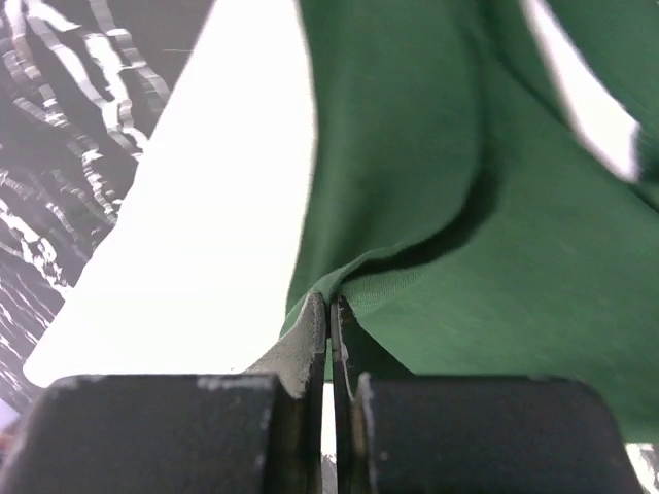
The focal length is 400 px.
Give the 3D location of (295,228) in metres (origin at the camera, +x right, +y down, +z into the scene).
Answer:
(-0.022, -0.013, 0.227)

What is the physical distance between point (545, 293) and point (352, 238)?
0.301 feet

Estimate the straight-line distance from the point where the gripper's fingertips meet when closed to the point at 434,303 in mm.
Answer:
76

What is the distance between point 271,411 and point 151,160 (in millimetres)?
246

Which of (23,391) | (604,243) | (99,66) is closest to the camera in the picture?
(604,243)

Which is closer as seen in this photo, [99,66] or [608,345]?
[608,345]

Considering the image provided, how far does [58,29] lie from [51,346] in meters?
0.38

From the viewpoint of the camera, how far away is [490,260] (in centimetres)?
18.3

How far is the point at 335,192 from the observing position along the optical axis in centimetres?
19.3

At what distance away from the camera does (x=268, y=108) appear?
0.642 ft

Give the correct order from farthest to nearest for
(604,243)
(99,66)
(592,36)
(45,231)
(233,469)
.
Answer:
(45,231) → (99,66) → (604,243) → (592,36) → (233,469)

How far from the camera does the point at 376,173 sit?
0.587 feet

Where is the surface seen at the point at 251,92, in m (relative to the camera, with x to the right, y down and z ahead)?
(-0.040, -0.077, 0.194)

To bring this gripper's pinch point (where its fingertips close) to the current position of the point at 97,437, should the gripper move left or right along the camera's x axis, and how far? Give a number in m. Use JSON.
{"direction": "left", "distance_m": 0.017}

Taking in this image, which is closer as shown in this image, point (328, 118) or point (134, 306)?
point (328, 118)

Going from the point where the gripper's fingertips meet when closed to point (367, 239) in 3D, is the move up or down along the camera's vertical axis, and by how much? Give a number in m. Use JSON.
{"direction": "up", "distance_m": 0.025}

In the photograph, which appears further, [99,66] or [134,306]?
[134,306]

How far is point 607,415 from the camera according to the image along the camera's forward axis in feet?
0.11

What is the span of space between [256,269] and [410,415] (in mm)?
231

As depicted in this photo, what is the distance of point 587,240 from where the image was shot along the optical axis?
0.523 ft

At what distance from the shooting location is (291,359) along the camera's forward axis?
8.7 cm

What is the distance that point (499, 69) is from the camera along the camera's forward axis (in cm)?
14.3

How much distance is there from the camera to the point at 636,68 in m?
0.13

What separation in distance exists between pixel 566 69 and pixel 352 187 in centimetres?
9.3

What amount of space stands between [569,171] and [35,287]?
473mm

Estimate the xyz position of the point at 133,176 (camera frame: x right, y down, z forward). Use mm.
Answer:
(-130, -49, 260)

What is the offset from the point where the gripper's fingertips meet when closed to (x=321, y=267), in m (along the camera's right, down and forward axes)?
(-0.005, -0.011, 0.072)
